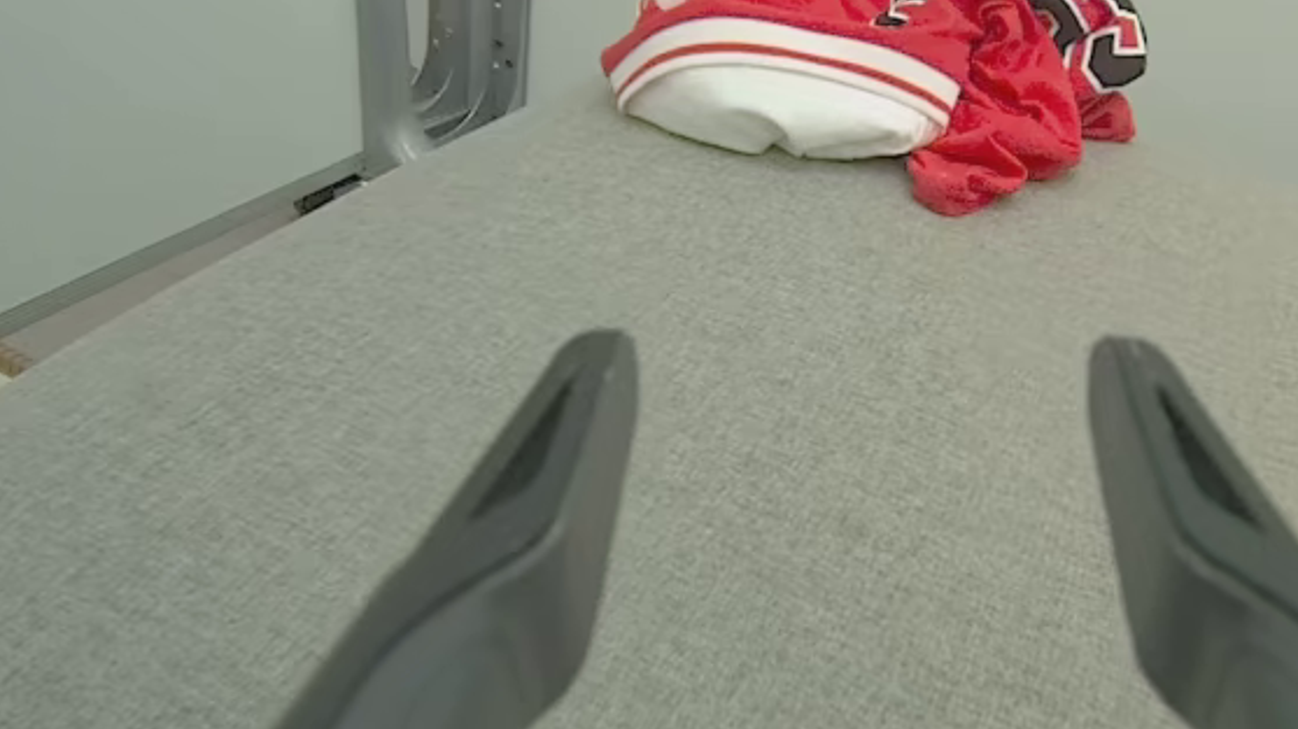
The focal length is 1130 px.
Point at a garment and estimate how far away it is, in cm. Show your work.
Location: (956, 64)
Opposite edges: (604, 71), (1123, 85)
Span in the image = √((1123 − 604)² + (85 − 71)²) = 519 px
Physical span ≈ 21.9 cm
Depth = focal length × physical span / span in the image = 1130 × 21.9 / 519 = 47.7 cm
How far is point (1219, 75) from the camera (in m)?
0.781
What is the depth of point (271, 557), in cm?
24.4
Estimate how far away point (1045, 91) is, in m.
0.460
